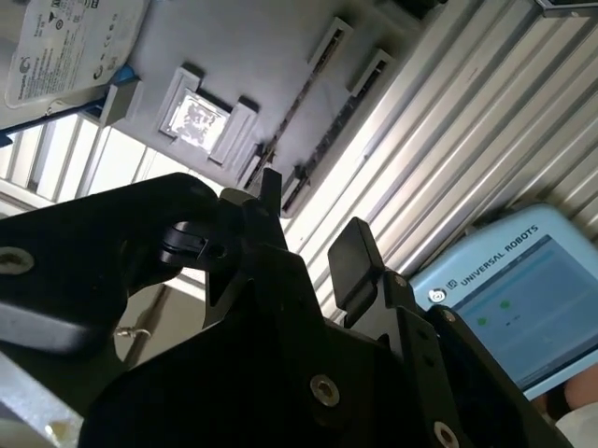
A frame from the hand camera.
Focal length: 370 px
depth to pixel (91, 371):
6 cm
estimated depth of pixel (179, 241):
10 cm
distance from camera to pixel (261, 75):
27 cm
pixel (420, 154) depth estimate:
31 cm
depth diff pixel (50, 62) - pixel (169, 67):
-9 cm
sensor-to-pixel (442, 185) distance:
33 cm
